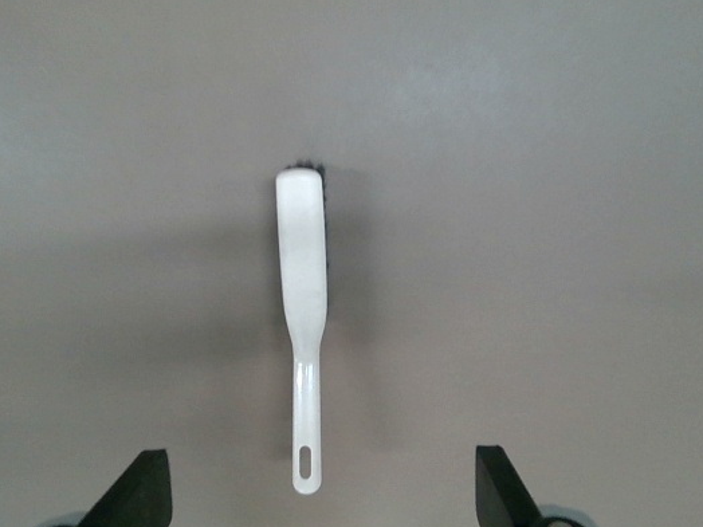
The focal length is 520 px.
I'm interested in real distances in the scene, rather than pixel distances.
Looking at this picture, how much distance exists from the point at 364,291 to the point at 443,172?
0.13 m

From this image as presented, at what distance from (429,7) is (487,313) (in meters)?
0.28

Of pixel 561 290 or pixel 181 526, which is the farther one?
pixel 181 526

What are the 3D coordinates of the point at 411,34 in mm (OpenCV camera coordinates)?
(51, -195, 440)

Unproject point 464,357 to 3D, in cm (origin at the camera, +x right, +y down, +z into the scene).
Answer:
(11.1, 9.2, 50.4)

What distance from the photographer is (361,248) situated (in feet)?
1.58

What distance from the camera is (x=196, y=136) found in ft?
1.52

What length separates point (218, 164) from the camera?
469 millimetres

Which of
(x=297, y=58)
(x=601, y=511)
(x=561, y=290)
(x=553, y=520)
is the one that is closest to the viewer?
(x=553, y=520)

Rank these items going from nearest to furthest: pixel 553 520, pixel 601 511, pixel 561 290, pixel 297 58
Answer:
pixel 553 520, pixel 297 58, pixel 561 290, pixel 601 511

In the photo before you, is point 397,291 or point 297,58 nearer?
point 297,58

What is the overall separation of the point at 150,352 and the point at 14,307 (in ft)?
0.45

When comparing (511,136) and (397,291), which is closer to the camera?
(511,136)

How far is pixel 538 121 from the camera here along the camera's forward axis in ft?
1.49

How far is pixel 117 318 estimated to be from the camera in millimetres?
505

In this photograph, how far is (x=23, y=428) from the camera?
1.752 ft

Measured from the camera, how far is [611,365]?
1.649ft

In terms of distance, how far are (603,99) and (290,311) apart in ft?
1.08

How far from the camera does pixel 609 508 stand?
537mm

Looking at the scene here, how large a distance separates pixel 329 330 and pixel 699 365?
1.197 feet

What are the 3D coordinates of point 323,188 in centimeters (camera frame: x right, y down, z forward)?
(-2.5, -6.8, 47.0)

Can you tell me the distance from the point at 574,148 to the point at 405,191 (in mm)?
154

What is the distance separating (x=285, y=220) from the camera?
43.2 centimetres
